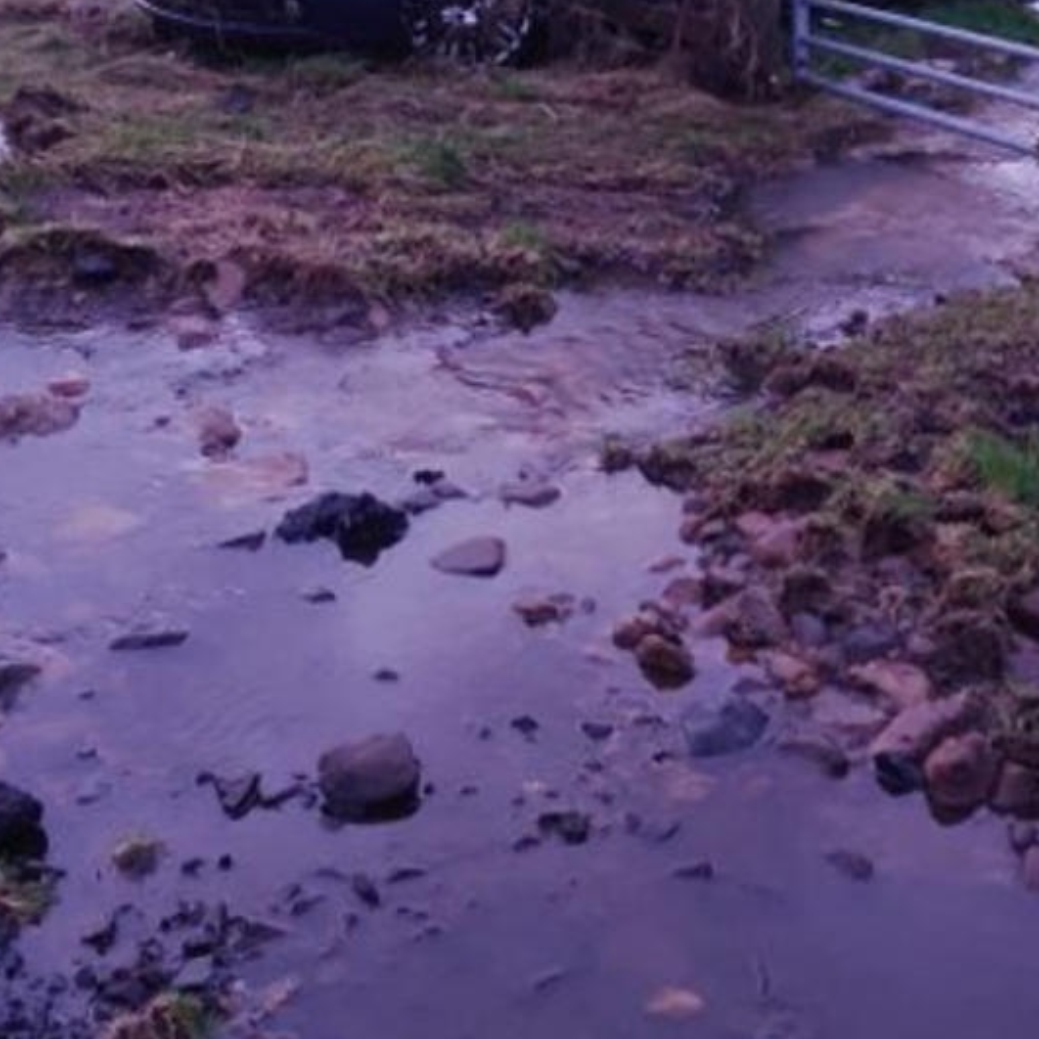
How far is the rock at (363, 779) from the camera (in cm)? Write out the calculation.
Edges: (315, 779), (423, 779)
Actual span ≈ 20.7 cm
Span in the image = 423 - 315 = 108 px
Focal length ≈ 2110 px
Depth = focal length × actual span / span in the image = 2110 × 20.7 / 108 = 404.4 cm
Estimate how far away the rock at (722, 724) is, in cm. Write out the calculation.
Edges: (687, 753), (766, 706)
Actual span ≈ 18.3 cm
Span in the image = √((766 - 687)² + (753 - 706)²) = 92 px
Depth = focal length × actual span / span in the image = 2110 × 18.3 / 92 = 419.7 cm
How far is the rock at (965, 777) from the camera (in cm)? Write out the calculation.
Edges: (961, 733), (961, 821)
Actual span ≈ 16.6 cm
Span in the image = 821 - 733 = 88 px
Depth = focal length × actual span / span in the image = 2110 × 16.6 / 88 = 398.0 cm
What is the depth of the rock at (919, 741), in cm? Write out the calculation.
Edges: (963, 692), (889, 790)
Actual span ≈ 24.1 cm
Span in the image = √((963 - 889)² + (790 - 692)²) = 123 px
Depth = focal length × actual span / span in the image = 2110 × 24.1 / 123 = 413.4 cm
